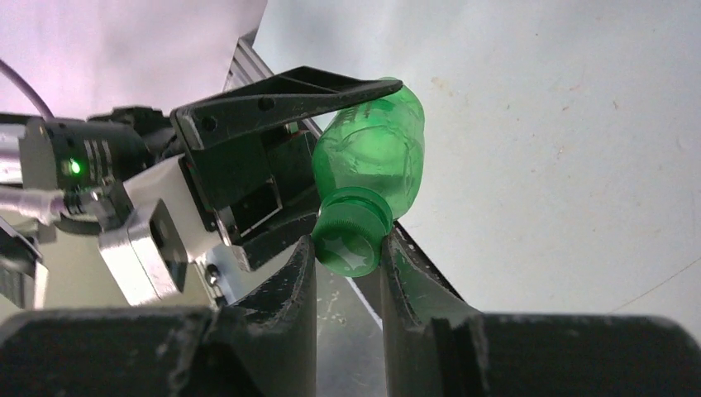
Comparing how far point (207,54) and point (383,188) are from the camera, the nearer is point (383,188).
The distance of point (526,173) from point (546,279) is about 10.5 centimetres.
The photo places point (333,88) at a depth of 22.4 centimetres.
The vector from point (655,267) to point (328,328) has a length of 43.8 centimetres.
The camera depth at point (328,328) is 57.9 centimetres.
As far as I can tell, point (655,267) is 28.6 centimetres from the camera.
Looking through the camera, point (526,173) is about 35.0 centimetres away.
